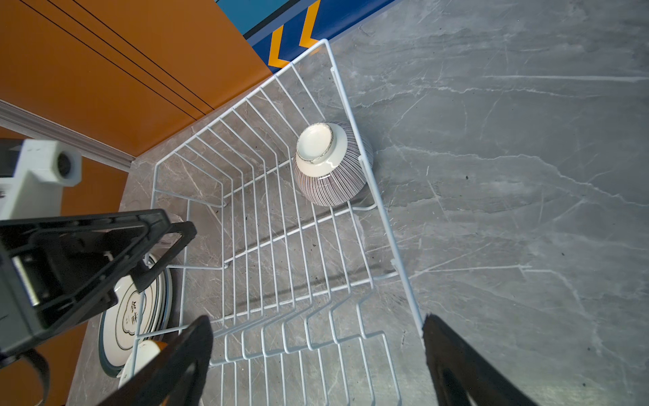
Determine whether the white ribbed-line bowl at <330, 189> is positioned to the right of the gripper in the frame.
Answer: Yes
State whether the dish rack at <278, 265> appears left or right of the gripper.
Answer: Left for the dish rack at <278, 265>.
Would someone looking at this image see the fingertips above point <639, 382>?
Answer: Yes.
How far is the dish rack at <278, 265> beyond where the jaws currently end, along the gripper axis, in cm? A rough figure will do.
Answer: 20 centimetres from the fingertips.
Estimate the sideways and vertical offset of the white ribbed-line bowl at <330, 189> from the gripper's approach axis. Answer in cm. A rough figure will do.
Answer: It's 2 centimetres right and 3 centimetres down.
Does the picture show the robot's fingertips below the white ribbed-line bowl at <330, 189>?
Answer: Yes.
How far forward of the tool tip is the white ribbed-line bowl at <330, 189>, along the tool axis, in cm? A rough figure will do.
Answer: 19 centimetres along the approach axis.
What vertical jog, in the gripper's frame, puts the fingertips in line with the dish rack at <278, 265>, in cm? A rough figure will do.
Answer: It's 15 centimetres down.
